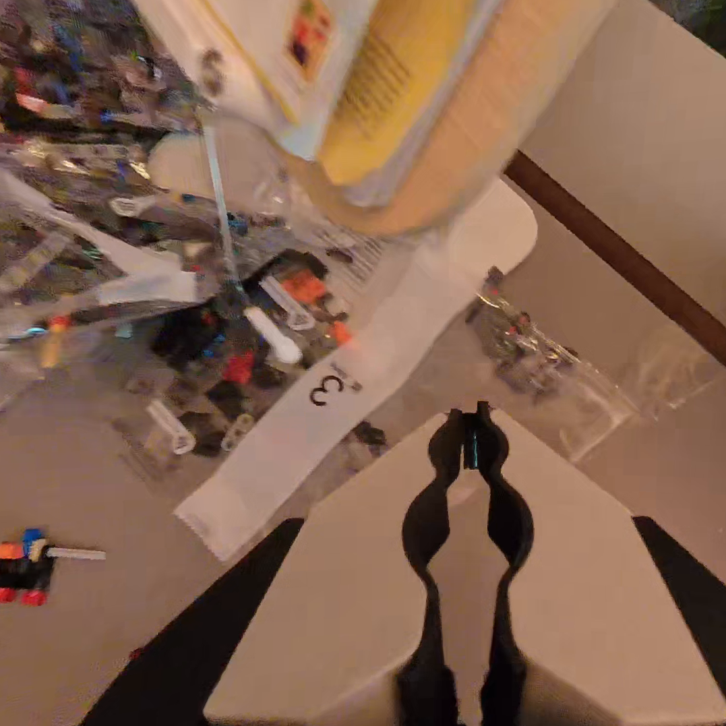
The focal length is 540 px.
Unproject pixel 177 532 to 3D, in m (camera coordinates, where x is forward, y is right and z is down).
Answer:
(0.312, -0.099, 0.097)

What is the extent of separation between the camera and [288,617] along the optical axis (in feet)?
0.24

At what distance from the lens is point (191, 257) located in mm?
366

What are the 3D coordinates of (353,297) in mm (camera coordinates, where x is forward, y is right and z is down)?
(341, -2, -34)

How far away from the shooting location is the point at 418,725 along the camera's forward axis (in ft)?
0.80

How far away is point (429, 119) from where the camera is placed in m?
0.14

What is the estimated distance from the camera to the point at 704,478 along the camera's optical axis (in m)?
0.27

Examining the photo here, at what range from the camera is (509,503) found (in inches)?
3.70

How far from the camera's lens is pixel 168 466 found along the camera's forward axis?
0.33 m

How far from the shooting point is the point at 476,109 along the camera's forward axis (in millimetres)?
141

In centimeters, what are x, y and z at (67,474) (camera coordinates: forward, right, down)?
(33.8, -16.2, 6.8)

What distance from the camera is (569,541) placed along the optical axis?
3.16 inches
